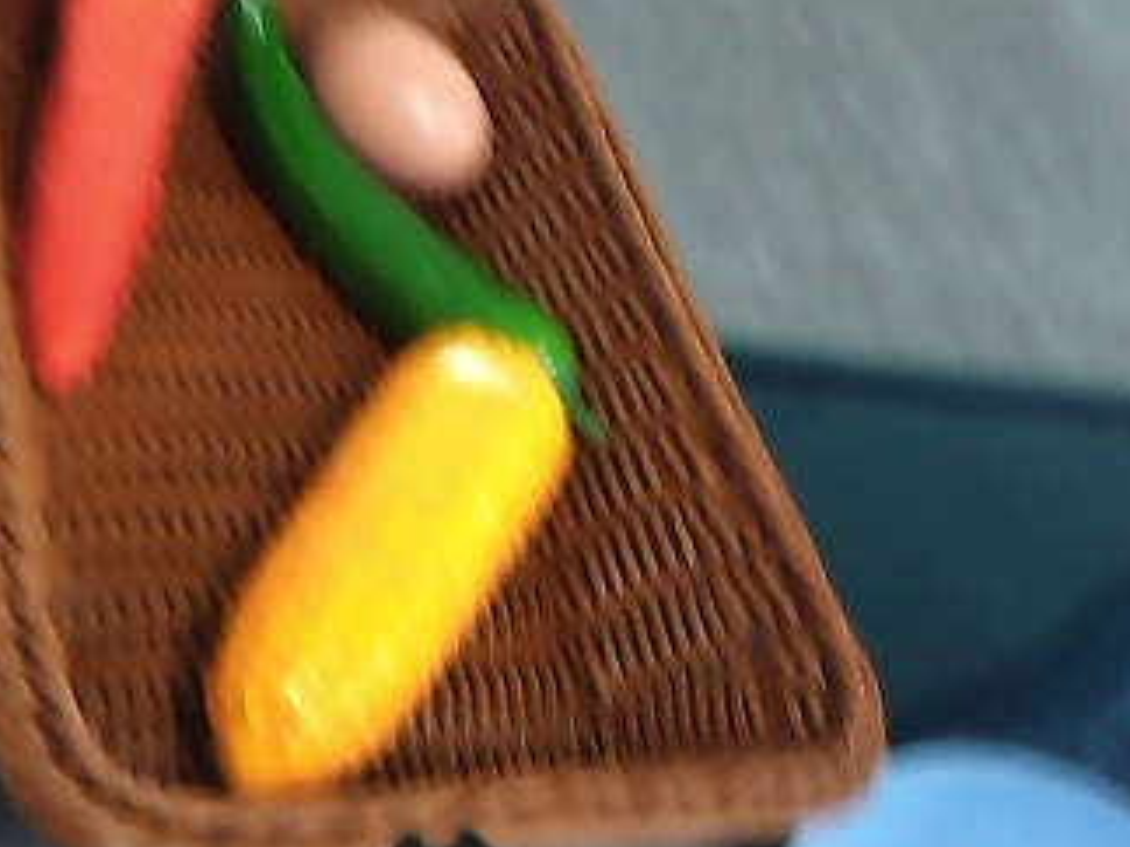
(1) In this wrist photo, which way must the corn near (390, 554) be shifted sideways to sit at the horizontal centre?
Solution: right
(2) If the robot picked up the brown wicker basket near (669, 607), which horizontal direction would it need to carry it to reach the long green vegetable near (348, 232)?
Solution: left
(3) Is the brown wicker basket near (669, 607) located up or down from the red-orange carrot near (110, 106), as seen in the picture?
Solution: down
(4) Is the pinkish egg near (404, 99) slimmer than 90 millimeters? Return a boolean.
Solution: true
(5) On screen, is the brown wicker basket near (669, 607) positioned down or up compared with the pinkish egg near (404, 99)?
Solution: down
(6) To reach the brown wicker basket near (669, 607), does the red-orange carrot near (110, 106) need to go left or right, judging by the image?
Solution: right
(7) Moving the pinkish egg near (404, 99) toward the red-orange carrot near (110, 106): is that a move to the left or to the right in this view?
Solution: left
